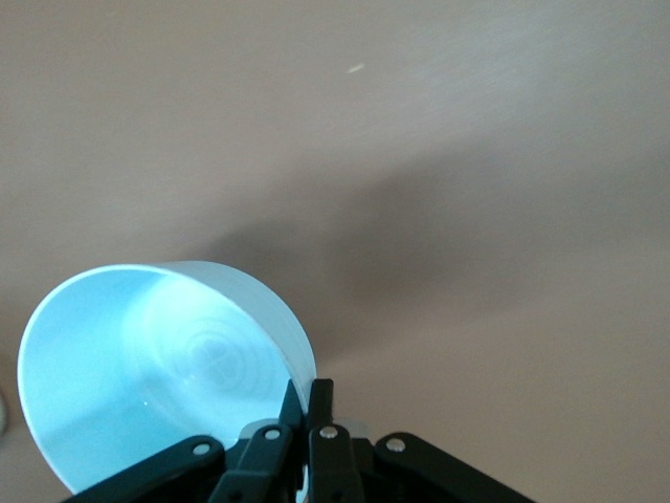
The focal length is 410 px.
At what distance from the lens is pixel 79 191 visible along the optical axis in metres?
0.312

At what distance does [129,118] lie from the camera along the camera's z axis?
11.39 inches

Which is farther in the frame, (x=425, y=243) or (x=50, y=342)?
(x=425, y=243)

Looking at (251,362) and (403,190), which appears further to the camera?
(403,190)

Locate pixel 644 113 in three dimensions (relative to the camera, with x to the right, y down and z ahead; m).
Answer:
(0.181, -0.082, 0.237)

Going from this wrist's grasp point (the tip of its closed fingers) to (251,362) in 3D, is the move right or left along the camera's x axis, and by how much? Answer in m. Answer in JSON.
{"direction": "left", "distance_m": 0.031}

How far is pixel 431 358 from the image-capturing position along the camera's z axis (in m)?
0.302

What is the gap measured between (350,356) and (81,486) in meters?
0.191

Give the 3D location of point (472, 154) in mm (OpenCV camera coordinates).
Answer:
(87, -63, 259)

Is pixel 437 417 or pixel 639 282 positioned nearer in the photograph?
pixel 639 282

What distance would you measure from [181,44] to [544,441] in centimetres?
38.8

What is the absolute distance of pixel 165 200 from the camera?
302 mm

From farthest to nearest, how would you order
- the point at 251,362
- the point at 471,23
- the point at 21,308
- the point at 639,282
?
the point at 21,308 > the point at 639,282 > the point at 471,23 > the point at 251,362

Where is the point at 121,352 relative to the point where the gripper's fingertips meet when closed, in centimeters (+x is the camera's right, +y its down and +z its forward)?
(-8.8, -1.4, 2.1)

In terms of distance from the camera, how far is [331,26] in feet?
0.828

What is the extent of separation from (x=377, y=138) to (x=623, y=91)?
14.7cm

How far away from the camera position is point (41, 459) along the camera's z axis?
39.7 centimetres

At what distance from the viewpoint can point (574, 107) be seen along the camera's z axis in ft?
0.796

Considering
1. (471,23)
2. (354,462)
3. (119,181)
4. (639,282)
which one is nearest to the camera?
(354,462)

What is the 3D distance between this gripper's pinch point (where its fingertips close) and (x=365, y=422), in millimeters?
181

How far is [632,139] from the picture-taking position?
0.792ft

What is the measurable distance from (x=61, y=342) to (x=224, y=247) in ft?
0.507

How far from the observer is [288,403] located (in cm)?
13.9

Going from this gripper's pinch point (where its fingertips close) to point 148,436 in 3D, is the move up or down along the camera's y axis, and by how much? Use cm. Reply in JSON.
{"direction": "down", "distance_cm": 2.5}

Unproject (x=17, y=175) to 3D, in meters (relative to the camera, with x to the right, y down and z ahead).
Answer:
(-0.253, -0.061, 0.317)

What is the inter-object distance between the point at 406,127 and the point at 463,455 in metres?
0.254

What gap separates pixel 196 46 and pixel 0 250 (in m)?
0.244
